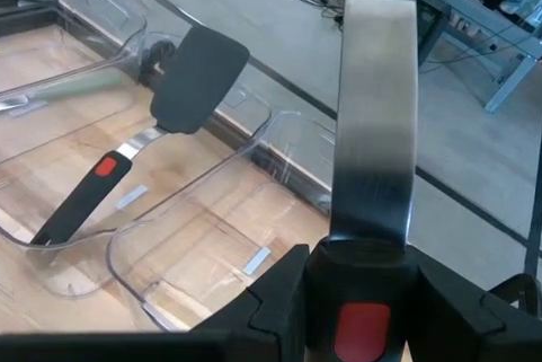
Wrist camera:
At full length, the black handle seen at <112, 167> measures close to ten centimetres.
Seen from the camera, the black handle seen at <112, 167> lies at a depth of thirty-three centimetres.
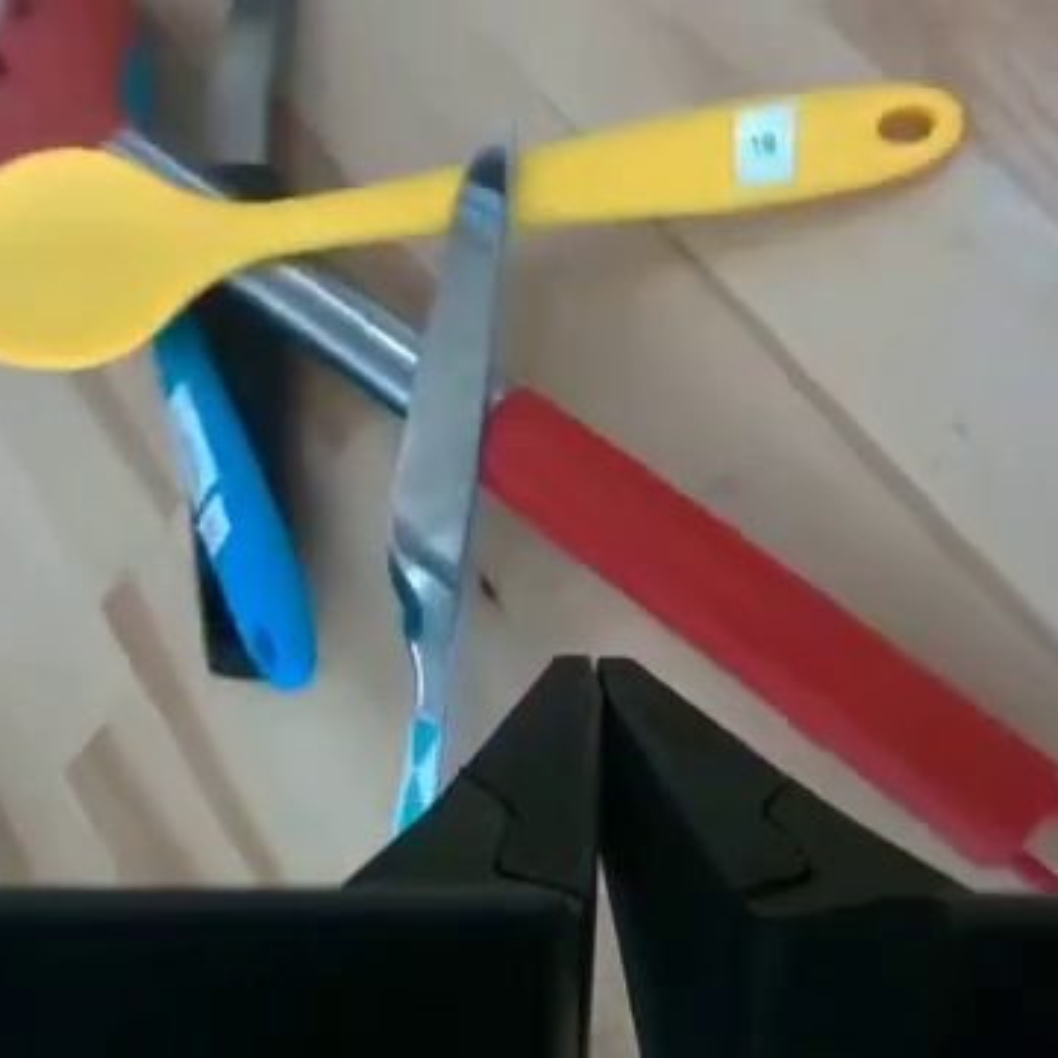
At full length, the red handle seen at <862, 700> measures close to eleven centimetres.
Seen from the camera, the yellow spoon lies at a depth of nineteen centimetres.
